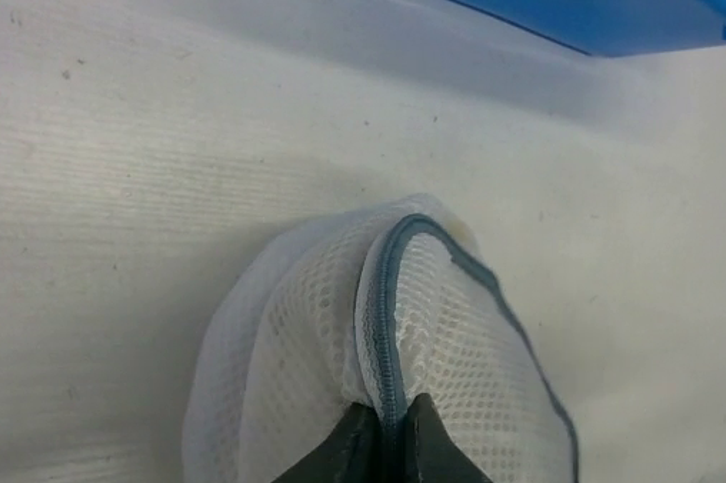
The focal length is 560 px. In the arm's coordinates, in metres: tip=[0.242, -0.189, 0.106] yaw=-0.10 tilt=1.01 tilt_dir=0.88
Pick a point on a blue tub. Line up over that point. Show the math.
Blue tub: pixel (593, 6)
Where the gripper would land: (244, 356)
Gap right in the image: about 0.146 m
Gap up in the image: about 0.161 m
Image right, in the arm's axes = (cos(yaw), sin(yaw)) = (cos(-0.10), sin(-0.10)) = (0.995, -0.100)
Image up, in the arm's axes = (-sin(yaw), cos(yaw)) = (0.100, 0.995)
Move = gap right * image right + gap up * image up = 0.146 * (0.995, -0.100) + 0.161 * (0.100, 0.995) = (0.161, 0.146) m
New position = tip + move = (0.242, -0.189) + (0.161, 0.146) = (0.403, -0.043) m
Length of the move = sqrt(0.161^2 + 0.146^2) = 0.217 m
Lined up before moving (within 0.02 m)? 0.217 >= 0.02, so no
